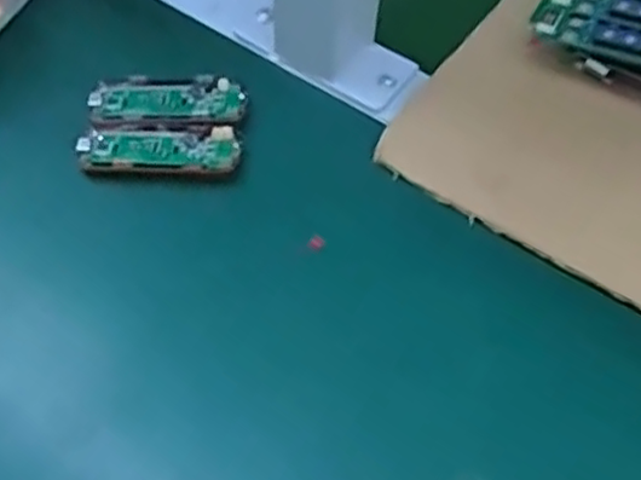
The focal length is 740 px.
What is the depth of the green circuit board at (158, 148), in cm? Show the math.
Endpoints: (75, 153), (242, 149)
True size ~ 8.5 cm
Size in pixels = sqrt((242 - 75)**2 + (153 - 149)**2) = 167 px
Distance from the camera = focal length * true size / size in pixels = 740 * 8.5 / 167 = 37.7 cm
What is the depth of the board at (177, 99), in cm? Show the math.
Endpoints: (86, 99), (247, 99)
True size ~ 8.5 cm
Size in pixels = 247 - 86 = 161 px
Distance from the camera = focal length * true size / size in pixels = 740 * 8.5 / 161 = 39.1 cm
